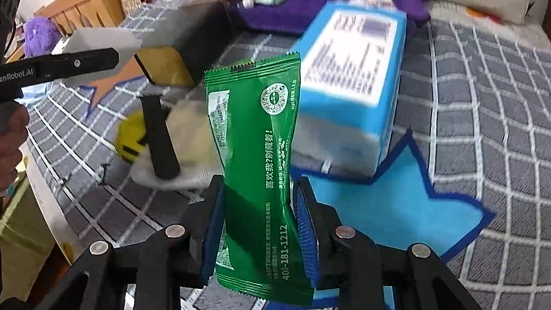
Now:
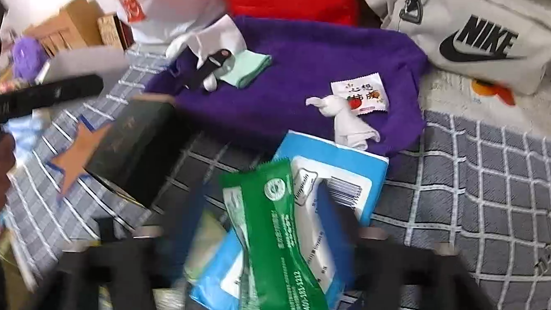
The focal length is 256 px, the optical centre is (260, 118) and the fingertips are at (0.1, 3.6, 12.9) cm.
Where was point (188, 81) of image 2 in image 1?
[229, 0]
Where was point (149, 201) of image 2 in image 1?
[197, 80]
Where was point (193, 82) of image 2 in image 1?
[233, 1]
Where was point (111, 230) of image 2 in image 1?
[156, 105]
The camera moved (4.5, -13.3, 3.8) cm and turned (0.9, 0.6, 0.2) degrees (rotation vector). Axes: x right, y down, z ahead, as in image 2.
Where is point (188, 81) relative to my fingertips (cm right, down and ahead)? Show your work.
Same point in image 1: (229, 0)
Lens distortion: too large to triangulate
Depth by eye ≈ 34.8 cm
Right of the camera ≈ -10.2 cm
Down from the camera ≈ -5.2 cm
From the fingertips = (right, down, depth) - fingertips = (-10.2, -5.2, 34.8) - (0.1, 3.6, 12.9) = (-10.3, -8.8, 21.9) cm
Between the fingers? no
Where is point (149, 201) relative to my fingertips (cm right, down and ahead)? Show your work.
Same point in image 1: (197, 80)
Lens distortion: too large to triangulate
Depth by eye ≈ 25.3 cm
Right of the camera ≈ -12.3 cm
Down from the camera ≈ 9.1 cm
From the fingertips = (right, down, depth) - fingertips = (-12.3, 9.1, 25.3) - (0.1, 3.6, 12.9) = (-12.4, 5.5, 12.4) cm
Between the fingers? no
